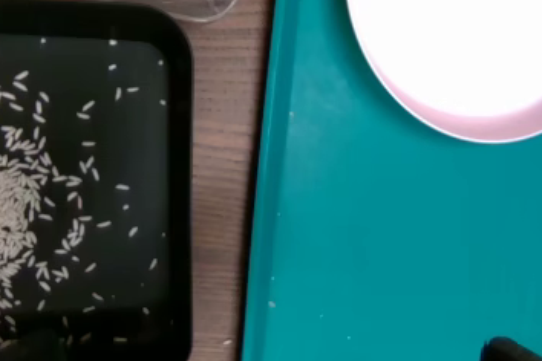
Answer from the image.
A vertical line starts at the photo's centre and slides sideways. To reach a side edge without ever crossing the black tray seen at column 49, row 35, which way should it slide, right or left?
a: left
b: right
b
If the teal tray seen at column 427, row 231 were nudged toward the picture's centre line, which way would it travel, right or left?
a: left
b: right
a
